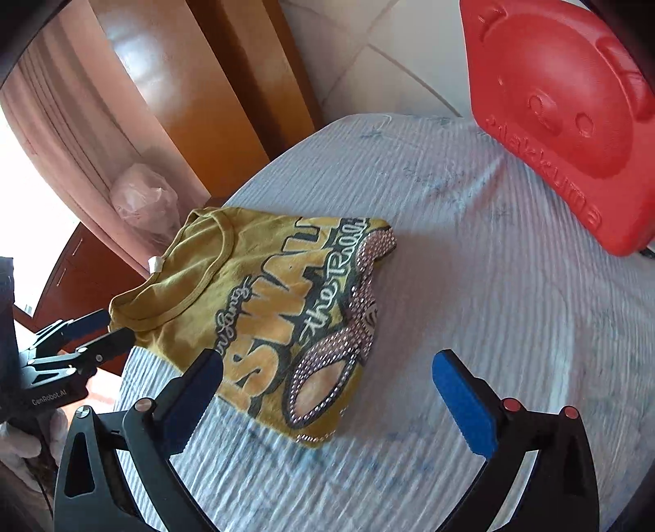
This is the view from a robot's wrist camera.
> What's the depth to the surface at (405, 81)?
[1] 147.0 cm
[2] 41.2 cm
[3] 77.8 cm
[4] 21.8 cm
[2]
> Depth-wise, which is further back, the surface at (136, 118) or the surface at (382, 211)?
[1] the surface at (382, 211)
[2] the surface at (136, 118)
[2]
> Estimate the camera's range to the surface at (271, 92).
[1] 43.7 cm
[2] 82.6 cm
[1]
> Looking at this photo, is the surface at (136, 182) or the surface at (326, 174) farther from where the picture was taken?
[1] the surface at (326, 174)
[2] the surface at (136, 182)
[2]
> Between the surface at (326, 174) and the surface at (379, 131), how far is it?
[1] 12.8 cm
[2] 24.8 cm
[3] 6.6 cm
[1]
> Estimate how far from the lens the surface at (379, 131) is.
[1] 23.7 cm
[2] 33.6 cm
[2]
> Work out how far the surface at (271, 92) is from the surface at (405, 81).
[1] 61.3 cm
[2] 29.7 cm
[2]
